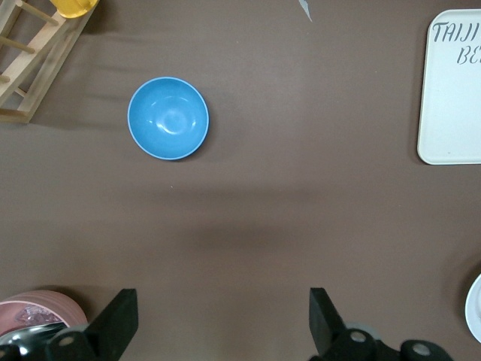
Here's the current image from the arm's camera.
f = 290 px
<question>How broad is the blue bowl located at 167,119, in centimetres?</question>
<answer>I'd estimate 13.5cm.</answer>
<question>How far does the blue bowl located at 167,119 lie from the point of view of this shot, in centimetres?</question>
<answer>About 52.2cm from the camera.</answer>
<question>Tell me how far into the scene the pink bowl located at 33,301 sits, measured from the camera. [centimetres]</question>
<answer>I'd estimate 52.5cm.</answer>
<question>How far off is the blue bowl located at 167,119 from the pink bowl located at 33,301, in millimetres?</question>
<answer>411mm or so.</answer>
